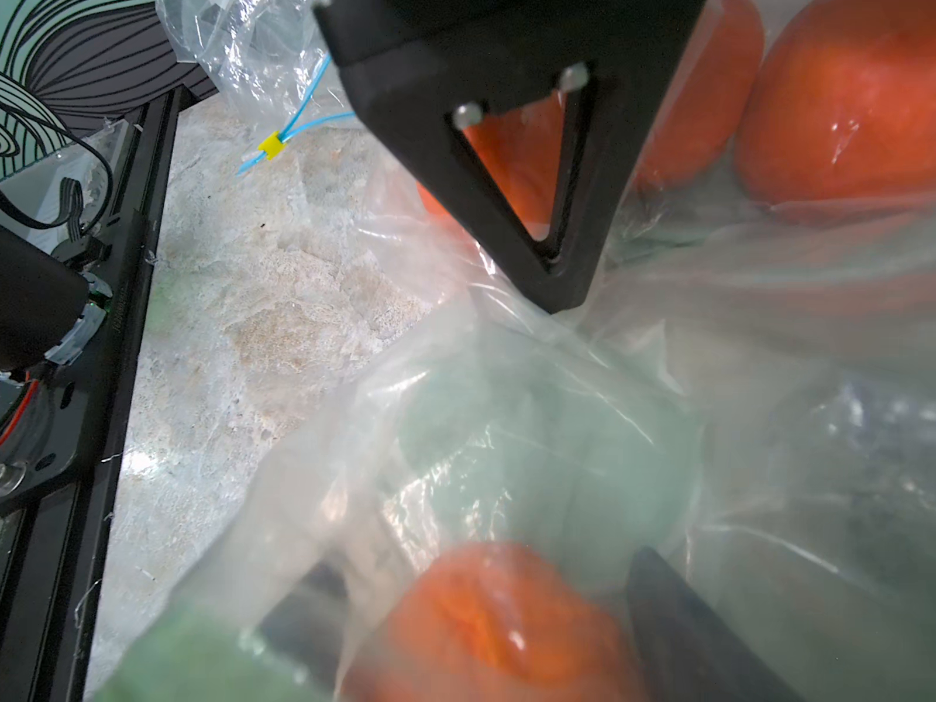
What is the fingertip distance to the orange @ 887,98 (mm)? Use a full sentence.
Measured from the fingertips, the orange @ 887,98 is 167 millimetres away.
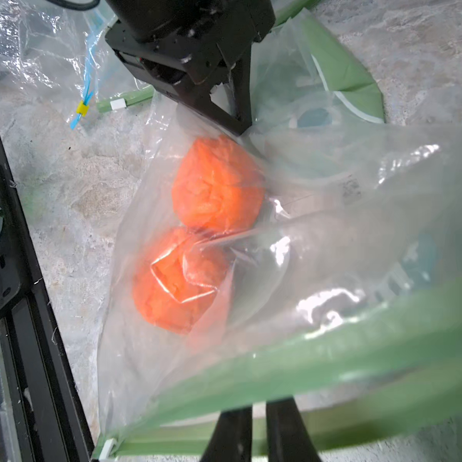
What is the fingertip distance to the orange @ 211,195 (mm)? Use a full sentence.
Measured from the fingertips, the orange @ 211,195 is 117 millimetres away.
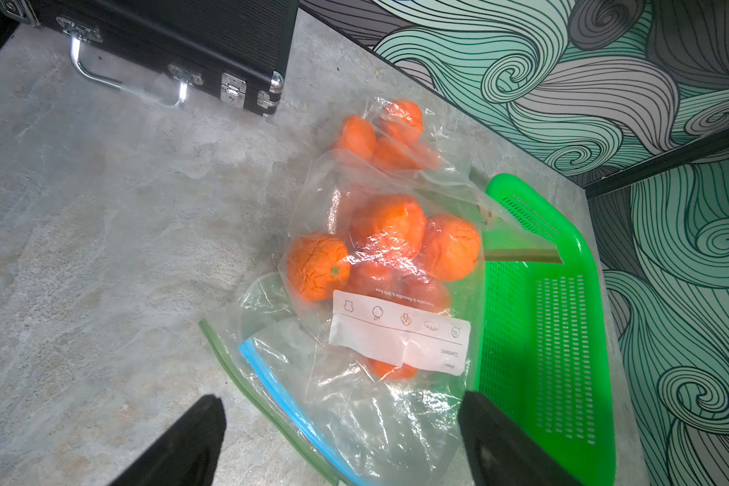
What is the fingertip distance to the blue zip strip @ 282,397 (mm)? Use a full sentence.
Measured from the fingertips, the blue zip strip @ 282,397 is 176 millimetres away.
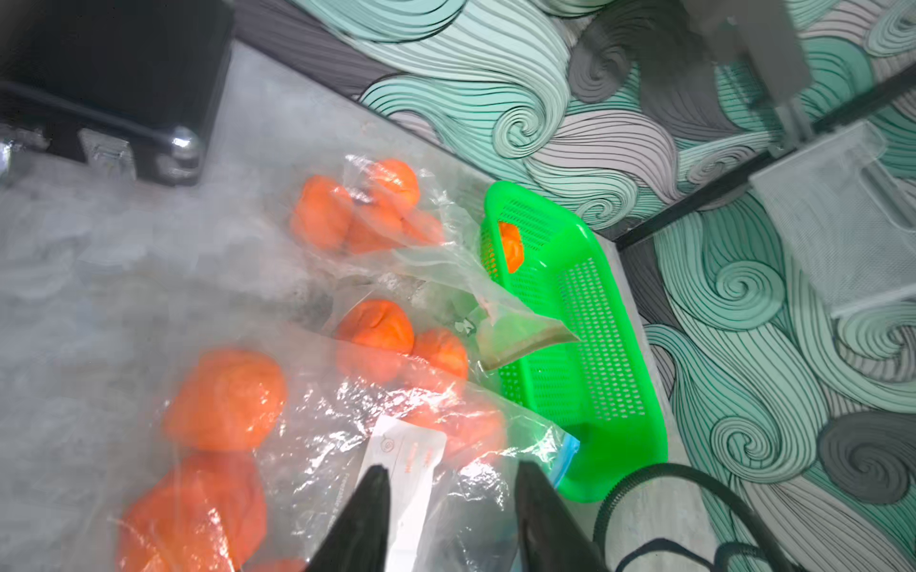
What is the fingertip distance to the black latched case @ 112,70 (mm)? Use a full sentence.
Measured from the fingertips, the black latched case @ 112,70 is 361 millimetres away.
